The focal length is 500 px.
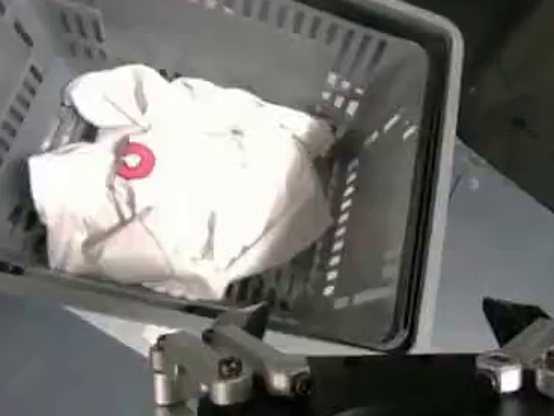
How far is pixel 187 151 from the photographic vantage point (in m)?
0.502

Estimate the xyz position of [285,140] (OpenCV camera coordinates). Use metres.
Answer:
(0.011, -0.070, 0.520)

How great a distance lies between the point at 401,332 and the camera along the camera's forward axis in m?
0.377

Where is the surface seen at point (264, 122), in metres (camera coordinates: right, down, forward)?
(-0.011, -0.090, 0.529)

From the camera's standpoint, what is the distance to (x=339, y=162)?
1.811 feet

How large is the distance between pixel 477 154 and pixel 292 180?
0.284 m

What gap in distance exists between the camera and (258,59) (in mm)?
506

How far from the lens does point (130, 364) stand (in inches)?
20.67

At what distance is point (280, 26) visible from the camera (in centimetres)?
46.7

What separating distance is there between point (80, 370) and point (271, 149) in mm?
283

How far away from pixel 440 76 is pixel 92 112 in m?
0.345

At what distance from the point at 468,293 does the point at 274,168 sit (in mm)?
283

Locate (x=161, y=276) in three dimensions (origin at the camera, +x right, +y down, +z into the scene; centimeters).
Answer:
(-10.2, 6.2, 48.0)

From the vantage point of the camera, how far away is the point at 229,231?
493 millimetres

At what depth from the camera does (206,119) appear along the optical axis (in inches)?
20.66

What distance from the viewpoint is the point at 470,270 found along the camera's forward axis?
1.934ft

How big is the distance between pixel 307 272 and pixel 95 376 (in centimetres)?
22.9

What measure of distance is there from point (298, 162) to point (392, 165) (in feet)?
0.350
